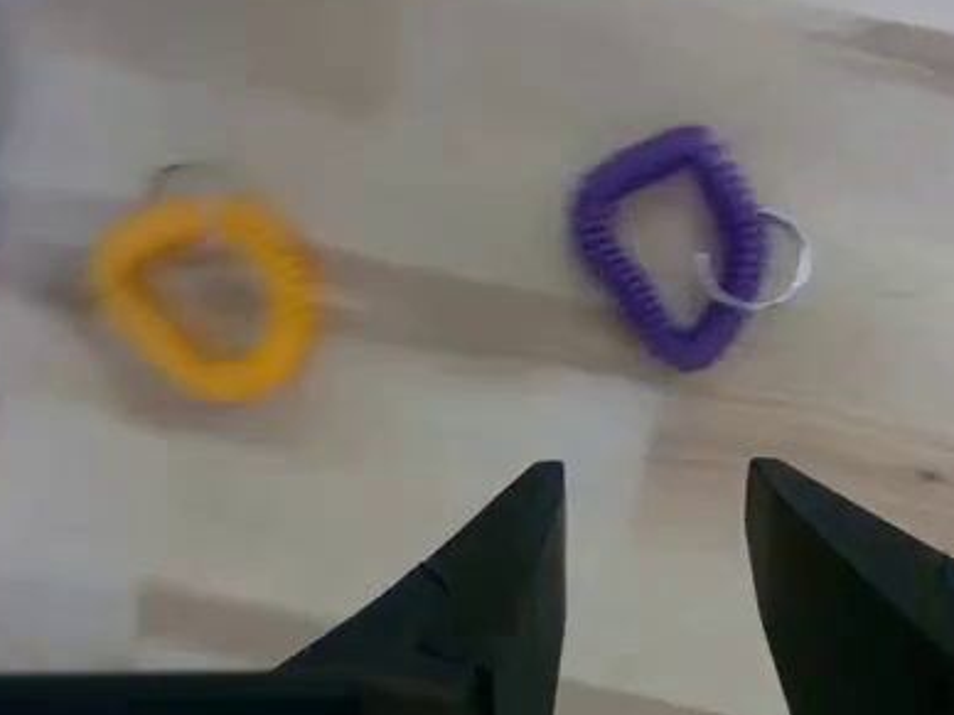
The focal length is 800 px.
If the robot clears objects from right to left in the image, which does it pick first, the orange keychain @ 183,222 or the purple keychain @ 684,148?
the purple keychain

Which way in the image should the purple keychain @ 684,148 be dragged so it ends up nearer the orange keychain @ 183,222, right or left?
left

